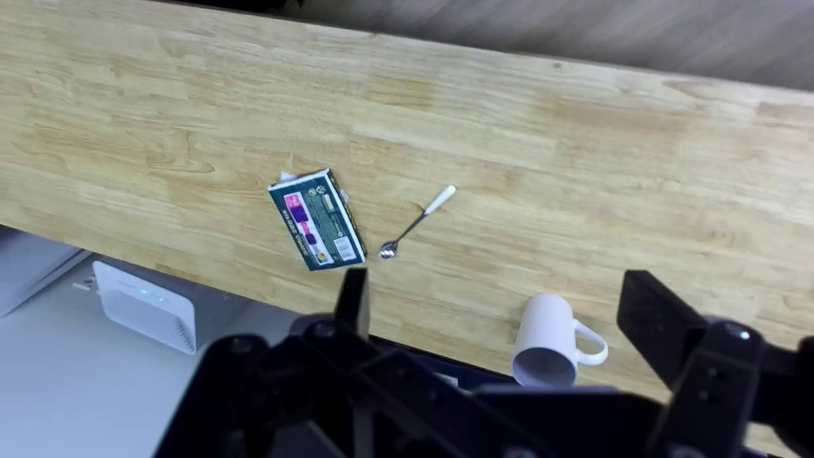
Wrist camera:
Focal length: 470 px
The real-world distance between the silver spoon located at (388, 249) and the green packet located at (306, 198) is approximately 15.0 cm.
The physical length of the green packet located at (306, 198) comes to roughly 16.1 cm.
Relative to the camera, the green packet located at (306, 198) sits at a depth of 71.9 cm.
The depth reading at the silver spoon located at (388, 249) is 74.2 cm.
